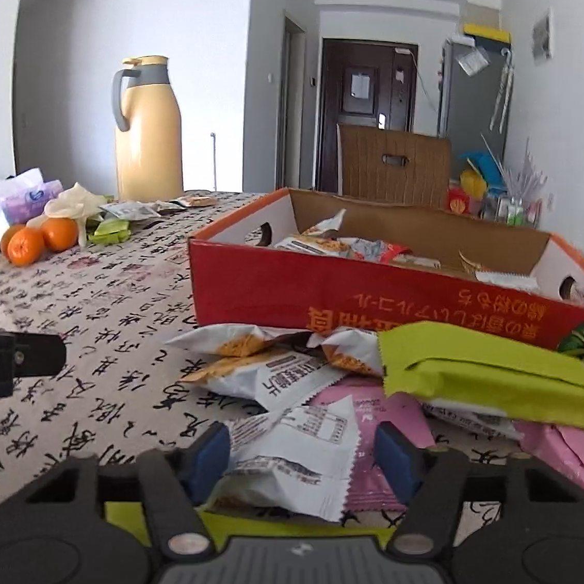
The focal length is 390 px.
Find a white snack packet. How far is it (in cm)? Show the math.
Position in the image: (349, 349)
Opposite edges: (343, 369), (350, 327)
Span in pixels = √((350 - 343)² + (369 - 327)²) = 43 px
True span ≈ 2.2 cm
Depth = focal length · true span / span in pixels = 390 · 2.2 / 43 = 20.0 cm
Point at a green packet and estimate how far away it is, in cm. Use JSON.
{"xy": [432, 360], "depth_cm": 16.4}
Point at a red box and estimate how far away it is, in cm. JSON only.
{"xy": [243, 281], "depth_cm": 25.2}
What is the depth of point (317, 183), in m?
4.557
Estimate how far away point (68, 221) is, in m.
0.435
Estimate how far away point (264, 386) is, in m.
0.184
